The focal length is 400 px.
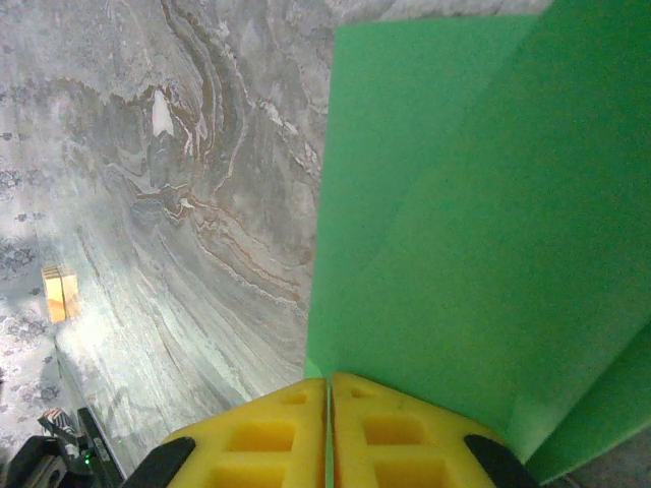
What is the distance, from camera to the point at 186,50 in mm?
130

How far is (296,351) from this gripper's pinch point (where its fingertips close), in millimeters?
21

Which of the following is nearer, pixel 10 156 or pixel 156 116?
pixel 156 116

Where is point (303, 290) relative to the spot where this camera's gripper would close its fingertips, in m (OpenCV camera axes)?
(-0.007, -0.023, 0.010)

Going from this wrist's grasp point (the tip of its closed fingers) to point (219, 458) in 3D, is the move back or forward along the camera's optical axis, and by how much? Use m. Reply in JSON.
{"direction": "back", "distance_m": 0.034}

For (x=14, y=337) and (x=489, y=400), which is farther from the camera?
(x=14, y=337)

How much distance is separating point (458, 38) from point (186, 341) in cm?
16.0

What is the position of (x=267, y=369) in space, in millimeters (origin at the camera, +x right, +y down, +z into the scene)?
(-19, 39, 125)

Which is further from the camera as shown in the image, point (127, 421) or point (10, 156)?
point (10, 156)

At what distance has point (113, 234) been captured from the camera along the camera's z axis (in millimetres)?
242

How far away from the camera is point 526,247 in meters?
0.06

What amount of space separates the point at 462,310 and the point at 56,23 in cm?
32.4

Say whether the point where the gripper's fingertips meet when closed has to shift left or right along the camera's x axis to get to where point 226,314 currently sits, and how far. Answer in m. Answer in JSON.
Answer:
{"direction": "left", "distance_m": 0.037}

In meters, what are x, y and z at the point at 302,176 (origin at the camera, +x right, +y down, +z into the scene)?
(-0.006, -0.016, 0.096)

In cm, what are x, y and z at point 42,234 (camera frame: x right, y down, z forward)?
(-38.4, -1.4, 53.0)

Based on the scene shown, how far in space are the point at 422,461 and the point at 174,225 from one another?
136mm

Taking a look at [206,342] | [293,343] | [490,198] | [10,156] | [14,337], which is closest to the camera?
[490,198]

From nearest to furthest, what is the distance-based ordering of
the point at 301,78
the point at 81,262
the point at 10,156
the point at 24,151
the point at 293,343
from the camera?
the point at 301,78, the point at 293,343, the point at 81,262, the point at 24,151, the point at 10,156

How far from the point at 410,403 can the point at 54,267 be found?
20.60 inches

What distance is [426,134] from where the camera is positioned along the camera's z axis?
0.219 feet

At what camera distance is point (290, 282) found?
0.352 ft

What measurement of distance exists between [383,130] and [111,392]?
1.178 ft

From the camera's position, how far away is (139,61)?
0.16 meters

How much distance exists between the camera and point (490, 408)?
65mm

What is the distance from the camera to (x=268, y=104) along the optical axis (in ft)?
0.34

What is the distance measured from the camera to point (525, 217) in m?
0.06

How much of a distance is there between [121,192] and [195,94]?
110 mm
